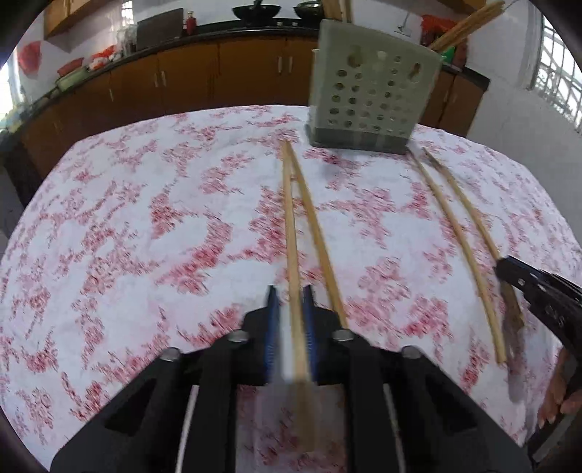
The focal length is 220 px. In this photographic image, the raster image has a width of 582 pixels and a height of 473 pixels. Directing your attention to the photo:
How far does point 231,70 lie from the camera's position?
1001 mm

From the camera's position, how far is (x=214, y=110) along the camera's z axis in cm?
29.8

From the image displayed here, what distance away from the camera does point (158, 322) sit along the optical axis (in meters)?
0.114

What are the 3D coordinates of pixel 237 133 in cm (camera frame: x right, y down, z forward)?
(-6.4, -12.6, 24.9)

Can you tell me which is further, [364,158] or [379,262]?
[364,158]

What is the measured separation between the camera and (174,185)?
188 mm

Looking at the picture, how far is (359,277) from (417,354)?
86 millimetres

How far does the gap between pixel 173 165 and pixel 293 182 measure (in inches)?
5.15

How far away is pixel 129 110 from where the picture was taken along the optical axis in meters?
1.042

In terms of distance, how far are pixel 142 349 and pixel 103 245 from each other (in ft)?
0.333

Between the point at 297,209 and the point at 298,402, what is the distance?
0.446 ft

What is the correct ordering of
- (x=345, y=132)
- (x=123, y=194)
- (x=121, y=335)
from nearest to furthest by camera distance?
1. (x=121, y=335)
2. (x=123, y=194)
3. (x=345, y=132)

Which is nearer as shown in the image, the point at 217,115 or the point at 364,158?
the point at 364,158

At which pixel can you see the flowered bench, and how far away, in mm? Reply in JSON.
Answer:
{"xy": [109, 255], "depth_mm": 137}

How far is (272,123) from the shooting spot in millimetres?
270

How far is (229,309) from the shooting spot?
0.125m

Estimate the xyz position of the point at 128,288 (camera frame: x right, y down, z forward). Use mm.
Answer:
(-112, 36, 124)

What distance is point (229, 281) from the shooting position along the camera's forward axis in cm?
13.6
